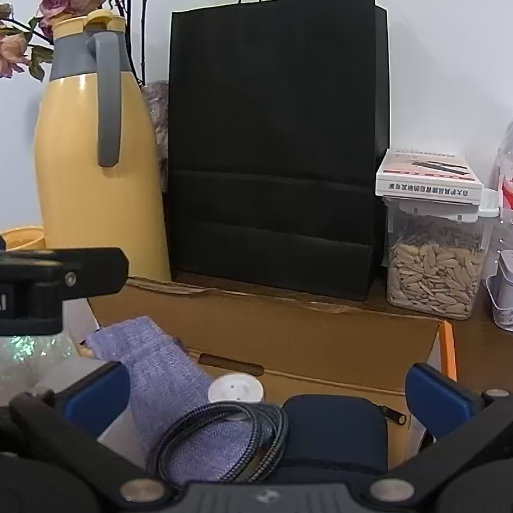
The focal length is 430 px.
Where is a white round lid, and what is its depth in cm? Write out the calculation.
Location: (231, 388)
Edges: (209, 387), (263, 388)
Apparent size = √((263 − 209)² + (388 − 387)²) = 54 px
Actual size ≈ 4.0 cm
Depth = focal length × actual size / apparent size = 430 × 4.0 / 54 = 31.9 cm
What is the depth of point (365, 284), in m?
0.454
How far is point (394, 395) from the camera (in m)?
0.308
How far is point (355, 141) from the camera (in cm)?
40.6
